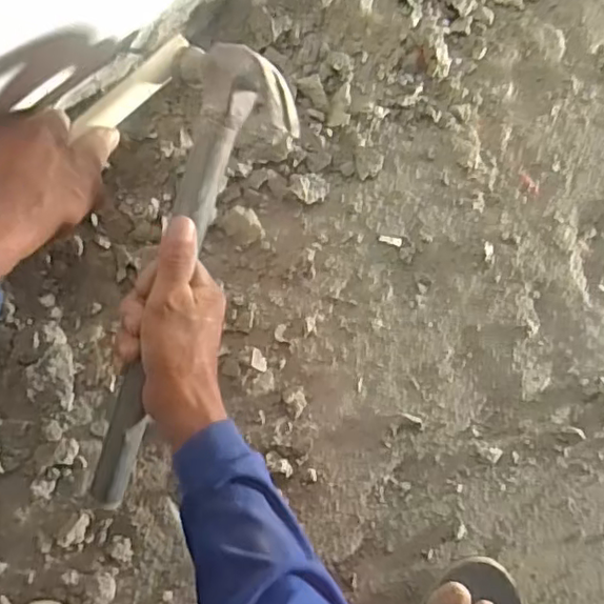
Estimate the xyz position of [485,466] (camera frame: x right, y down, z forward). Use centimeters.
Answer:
(17.2, 15.5, 58.8)

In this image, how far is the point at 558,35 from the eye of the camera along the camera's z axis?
1.942ft

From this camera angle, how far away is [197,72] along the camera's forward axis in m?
0.44

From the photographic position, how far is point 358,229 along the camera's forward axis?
1.855 feet

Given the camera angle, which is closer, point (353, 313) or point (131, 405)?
point (131, 405)

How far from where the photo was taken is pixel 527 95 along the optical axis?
0.59m

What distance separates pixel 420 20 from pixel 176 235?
32.4cm

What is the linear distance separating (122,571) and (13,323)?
234 millimetres

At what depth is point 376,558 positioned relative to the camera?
22.76 inches

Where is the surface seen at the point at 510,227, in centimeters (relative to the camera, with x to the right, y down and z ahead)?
(19.5, -6.9, 58.4)

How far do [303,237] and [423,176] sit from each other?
0.12 meters

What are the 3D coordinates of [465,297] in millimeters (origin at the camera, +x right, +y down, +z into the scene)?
(152, -4, 581)

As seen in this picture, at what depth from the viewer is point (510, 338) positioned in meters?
0.59

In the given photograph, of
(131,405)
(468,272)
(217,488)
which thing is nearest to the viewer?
(217,488)

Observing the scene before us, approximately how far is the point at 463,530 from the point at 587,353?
0.21 m

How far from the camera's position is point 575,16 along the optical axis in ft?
1.95

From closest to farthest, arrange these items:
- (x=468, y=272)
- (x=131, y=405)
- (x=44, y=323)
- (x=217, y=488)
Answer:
(x=217, y=488) < (x=131, y=405) < (x=44, y=323) < (x=468, y=272)

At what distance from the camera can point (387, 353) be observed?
1.883 ft

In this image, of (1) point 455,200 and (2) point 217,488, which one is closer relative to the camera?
(2) point 217,488

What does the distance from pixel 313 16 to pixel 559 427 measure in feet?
1.45

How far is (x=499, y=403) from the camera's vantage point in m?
0.59

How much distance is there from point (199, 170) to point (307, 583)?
0.28 m

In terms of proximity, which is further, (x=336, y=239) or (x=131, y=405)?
(x=336, y=239)
